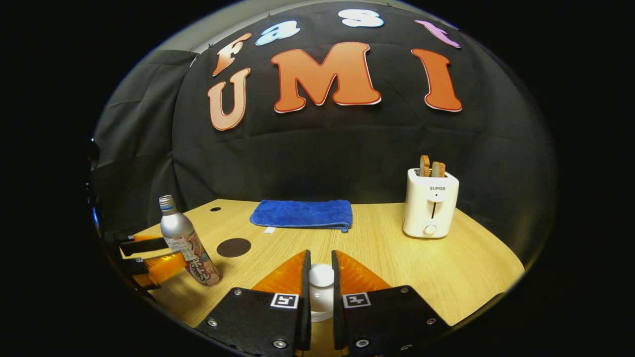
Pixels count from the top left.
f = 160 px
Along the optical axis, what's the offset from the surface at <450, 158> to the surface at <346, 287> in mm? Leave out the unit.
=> -330
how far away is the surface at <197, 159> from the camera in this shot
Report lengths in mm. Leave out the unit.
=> 716
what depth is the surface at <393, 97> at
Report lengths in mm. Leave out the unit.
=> 404
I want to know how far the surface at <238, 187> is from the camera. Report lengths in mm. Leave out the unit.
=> 703
